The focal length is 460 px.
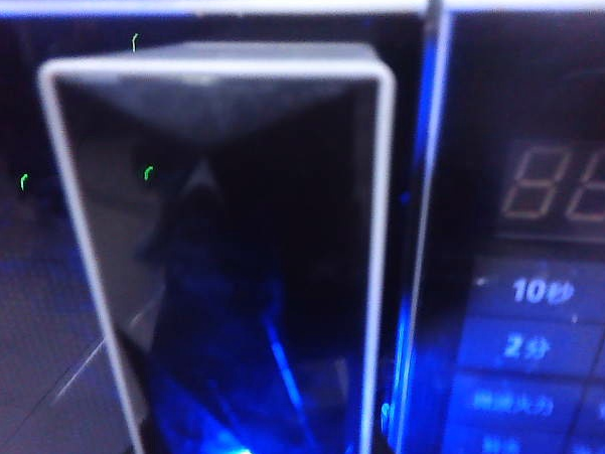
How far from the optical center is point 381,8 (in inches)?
3.01

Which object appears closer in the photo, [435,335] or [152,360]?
[152,360]

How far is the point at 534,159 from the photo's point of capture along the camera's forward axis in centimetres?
8.1

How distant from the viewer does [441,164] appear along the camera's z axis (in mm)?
83

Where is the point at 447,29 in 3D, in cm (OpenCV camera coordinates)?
(2.4, -3.2, 7.4)

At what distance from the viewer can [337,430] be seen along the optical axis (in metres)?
0.07

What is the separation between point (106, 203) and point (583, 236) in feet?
0.27

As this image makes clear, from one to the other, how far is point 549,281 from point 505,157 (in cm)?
2.9

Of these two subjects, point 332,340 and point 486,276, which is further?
point 486,276

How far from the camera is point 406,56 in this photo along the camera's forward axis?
7.8cm

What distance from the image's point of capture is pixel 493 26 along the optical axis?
7.2 cm

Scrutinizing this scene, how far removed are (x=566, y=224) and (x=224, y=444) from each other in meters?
0.07

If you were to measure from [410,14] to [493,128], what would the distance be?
0.02 meters

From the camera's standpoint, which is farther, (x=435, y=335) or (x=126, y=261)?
(x=435, y=335)

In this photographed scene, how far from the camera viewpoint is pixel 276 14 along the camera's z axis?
0.258 feet

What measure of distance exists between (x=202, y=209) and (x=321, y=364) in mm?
28

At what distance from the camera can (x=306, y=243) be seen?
56 millimetres

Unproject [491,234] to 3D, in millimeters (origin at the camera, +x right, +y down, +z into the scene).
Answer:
(36, 1, 87)

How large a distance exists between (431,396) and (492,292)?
1.22 inches

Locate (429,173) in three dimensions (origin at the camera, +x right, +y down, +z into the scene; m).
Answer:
(0.023, -0.010, 0.084)

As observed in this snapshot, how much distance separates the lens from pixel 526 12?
7.1cm
